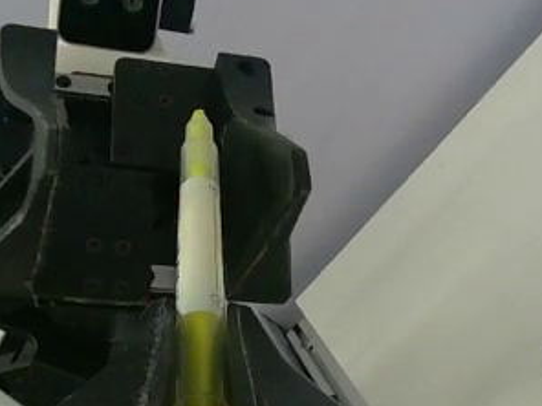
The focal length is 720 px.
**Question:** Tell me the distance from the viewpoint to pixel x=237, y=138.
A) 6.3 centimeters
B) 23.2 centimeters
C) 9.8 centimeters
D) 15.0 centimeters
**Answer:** B) 23.2 centimeters

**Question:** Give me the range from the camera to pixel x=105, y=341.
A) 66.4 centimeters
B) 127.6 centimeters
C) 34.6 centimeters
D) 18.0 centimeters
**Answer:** C) 34.6 centimeters

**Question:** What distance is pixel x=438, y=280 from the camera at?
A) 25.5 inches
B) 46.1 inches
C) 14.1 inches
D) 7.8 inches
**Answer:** A) 25.5 inches

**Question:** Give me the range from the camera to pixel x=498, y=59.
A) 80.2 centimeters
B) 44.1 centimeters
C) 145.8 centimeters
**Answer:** A) 80.2 centimeters

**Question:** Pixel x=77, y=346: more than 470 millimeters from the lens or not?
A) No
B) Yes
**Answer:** A) No

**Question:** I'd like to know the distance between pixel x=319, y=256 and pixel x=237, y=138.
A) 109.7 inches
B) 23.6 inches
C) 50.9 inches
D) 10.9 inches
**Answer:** B) 23.6 inches

